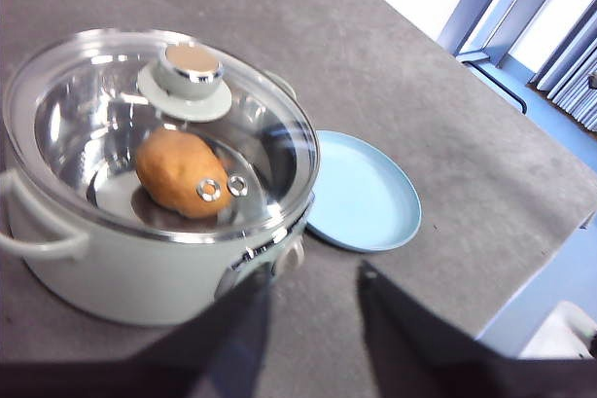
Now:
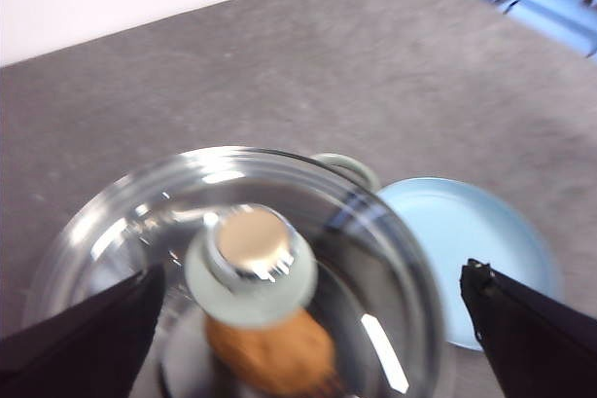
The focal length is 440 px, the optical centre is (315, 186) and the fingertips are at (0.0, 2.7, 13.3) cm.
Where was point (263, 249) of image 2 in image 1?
[197, 67]
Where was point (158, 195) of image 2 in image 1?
[134, 53]
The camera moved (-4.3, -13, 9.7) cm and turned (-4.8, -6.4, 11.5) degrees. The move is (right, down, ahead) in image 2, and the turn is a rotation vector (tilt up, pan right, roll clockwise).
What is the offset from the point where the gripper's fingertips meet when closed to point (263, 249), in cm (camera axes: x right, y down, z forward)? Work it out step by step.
In image 1: (197, 67)
Lens distortion: small
With the camera's turn undone = (197, 67) rotated by (4.8, 6.4, -11.5) degrees = (221, 52)
Parallax in y = 52 - 249 = -197 px
Pixels from centre = 52 - 186 = -134 px
Depth = (focal length * move down - pixels from centre * move ahead) / parallax = (440 * (-13) - (-134) * 9.7) / (-197) = (-5720 - (-1299.8)) / (-197) = -4420.2 / (-197) = 22.4 cm
Right of the camera = (x - centre x) * depth / focal length = (263 - 315) * 22.4 / 440 = -2.6 cm
Down from the camera = (y - centre y) * depth / focal length = (249 - 186) * 22.4 / 440 = 3.2 cm
From the fingertips = (right, down, depth) - fingertips = (-2.6, 3.2, 22.4) - (0.0, 2.7, 13.3) = (-2.6, 0.5, 9.1) cm
Between the fingers? no
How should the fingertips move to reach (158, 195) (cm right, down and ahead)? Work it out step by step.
In image 1: (134, 53)
Lens distortion: small
With the camera's turn undone = (134, 53) rotated by (4.8, 6.4, -11.5) degrees = (159, 52)
Parallax in y = 52 - 195 = -143 px
Pixels from centre = 52 - 186 = -134 px
Depth = (focal length * move down - pixels from centre * move ahead) / parallax = (440 * (-13) - (-134) * 9.7) / (-143) = (-5720 - (-1299.8)) / (-143) = -4420.2 / (-143) = 30.9 cm
Right of the camera = (x - centre x) * depth / focal length = (158 - 315) * 30.9 / 440 = -11.0 cm
Down from the camera = (y - centre y) * depth / focal length = (195 - 186) * 30.9 / 440 = 0.6 cm
From the fingertips = (right, down, depth) - fingertips = (-11.0, 0.6, 30.9) - (0.0, 2.7, 13.3) = (-11.0, -2.1, 17.6) cm
Between the fingers? no
